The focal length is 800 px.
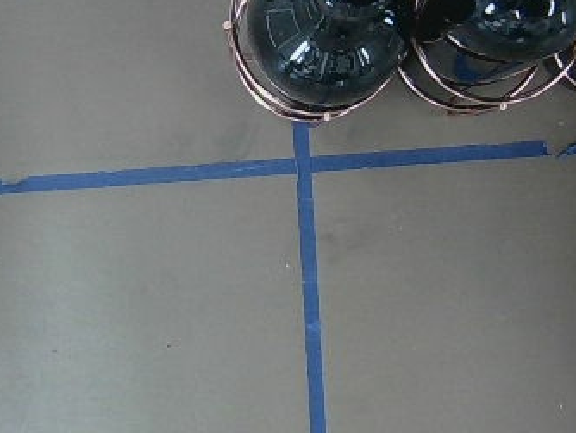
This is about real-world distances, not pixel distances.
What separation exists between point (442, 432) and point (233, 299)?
160 mm

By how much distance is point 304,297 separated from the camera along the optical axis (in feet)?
1.657

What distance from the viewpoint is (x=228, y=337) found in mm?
506

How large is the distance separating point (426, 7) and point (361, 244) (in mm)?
169

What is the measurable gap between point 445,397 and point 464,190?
13.3cm

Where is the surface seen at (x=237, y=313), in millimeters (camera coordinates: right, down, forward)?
(-32, 62, 505)

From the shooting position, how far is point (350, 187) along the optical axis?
0.501 m

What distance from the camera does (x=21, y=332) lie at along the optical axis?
503 mm

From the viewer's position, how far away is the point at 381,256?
504 millimetres

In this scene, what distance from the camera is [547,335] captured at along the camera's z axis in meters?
0.510

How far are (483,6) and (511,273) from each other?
0.713 ft

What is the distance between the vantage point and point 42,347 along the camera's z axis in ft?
1.654

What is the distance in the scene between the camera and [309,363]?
0.508 meters

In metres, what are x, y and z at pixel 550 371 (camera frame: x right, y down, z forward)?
(0.168, 0.100, 0.511)

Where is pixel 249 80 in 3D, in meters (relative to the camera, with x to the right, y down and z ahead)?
(-0.023, -0.079, 0.463)

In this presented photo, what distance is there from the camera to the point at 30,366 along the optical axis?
0.505m

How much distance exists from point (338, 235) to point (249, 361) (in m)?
0.099

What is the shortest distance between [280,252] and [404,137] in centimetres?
10.6
